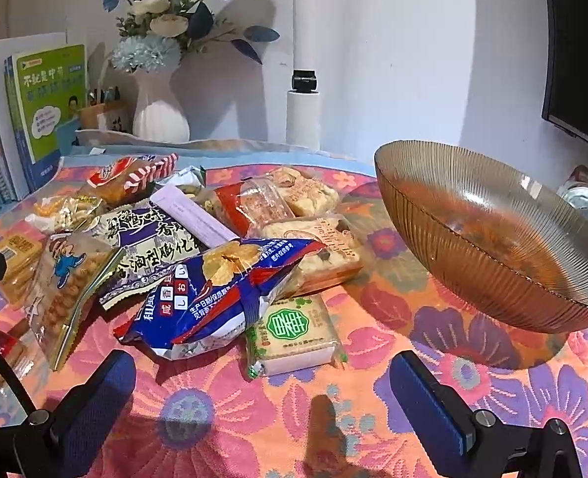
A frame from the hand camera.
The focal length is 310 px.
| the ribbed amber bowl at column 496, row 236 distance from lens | 0.29 m |
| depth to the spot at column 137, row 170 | 0.26 m |
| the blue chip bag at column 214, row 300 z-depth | 0.12 m |
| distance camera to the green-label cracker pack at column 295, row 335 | 0.16 m |
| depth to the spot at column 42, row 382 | 0.13 m |
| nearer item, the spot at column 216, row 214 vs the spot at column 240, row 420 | The spot at column 240, row 420 |
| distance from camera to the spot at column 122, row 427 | 0.12 m |
